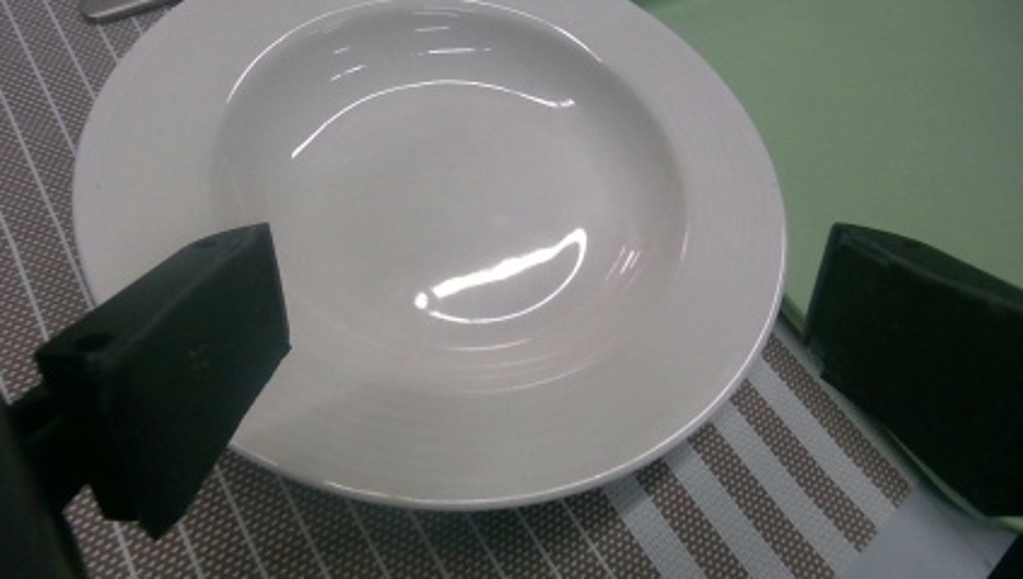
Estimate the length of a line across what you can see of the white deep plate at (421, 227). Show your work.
Real size ≈ 20.1 cm
Edge pixels: (80, 255), (785, 255)
Size in the image = 785 - 80 = 705 px
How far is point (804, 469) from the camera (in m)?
0.171
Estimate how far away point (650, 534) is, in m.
0.154
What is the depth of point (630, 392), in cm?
14.3
